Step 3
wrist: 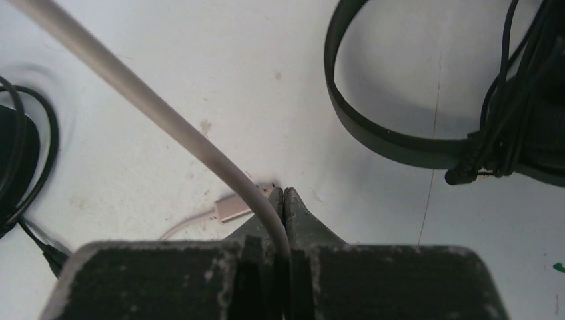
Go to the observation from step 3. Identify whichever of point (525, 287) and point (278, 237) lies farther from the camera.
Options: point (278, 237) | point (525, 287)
point (525, 287)
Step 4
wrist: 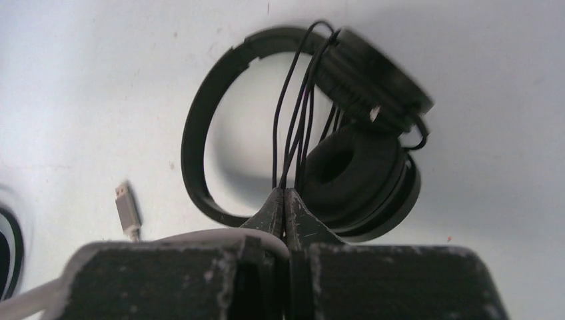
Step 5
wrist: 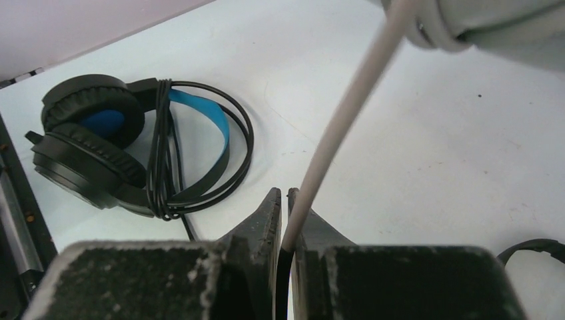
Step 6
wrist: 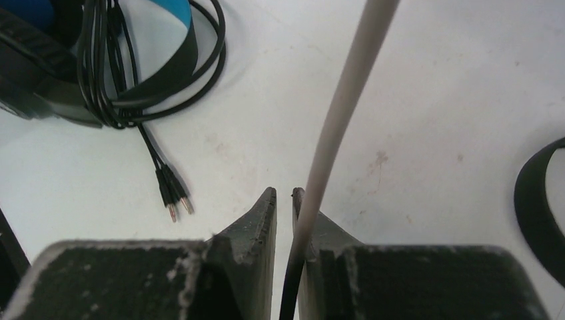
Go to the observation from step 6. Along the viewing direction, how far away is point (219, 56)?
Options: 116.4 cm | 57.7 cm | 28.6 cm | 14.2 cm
28.6 cm
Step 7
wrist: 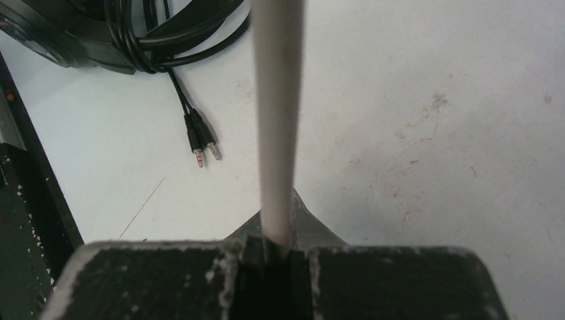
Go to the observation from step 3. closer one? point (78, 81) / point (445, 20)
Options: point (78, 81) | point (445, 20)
point (445, 20)
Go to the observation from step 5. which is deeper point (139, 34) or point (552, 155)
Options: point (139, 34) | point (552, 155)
point (139, 34)
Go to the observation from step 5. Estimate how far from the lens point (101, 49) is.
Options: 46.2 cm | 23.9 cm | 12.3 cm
46.2 cm
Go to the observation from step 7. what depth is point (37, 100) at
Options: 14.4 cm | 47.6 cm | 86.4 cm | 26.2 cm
26.2 cm
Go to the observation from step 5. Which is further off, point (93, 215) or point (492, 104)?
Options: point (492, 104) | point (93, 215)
point (492, 104)
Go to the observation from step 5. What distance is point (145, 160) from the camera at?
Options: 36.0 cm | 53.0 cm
36.0 cm
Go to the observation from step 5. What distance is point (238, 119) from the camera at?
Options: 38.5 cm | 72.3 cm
38.5 cm
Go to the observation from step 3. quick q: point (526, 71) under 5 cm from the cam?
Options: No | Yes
No
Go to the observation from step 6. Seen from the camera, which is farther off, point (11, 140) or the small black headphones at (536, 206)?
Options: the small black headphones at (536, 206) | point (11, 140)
point (11, 140)
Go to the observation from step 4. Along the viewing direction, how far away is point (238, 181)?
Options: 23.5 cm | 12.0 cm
23.5 cm
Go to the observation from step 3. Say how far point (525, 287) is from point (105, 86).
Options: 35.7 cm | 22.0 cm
35.7 cm
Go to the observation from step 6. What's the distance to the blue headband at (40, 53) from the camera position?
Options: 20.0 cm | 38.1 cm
20.0 cm
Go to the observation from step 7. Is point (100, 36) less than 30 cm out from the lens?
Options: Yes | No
Yes
